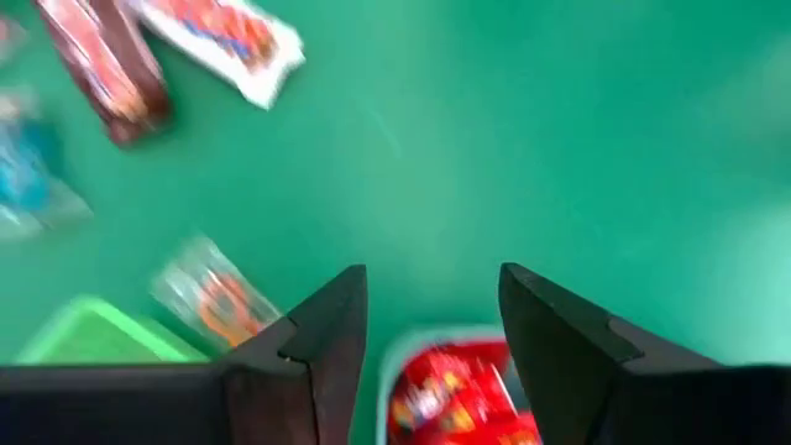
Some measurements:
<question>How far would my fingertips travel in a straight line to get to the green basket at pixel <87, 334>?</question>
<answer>About 13.6 cm straight-line.</answer>
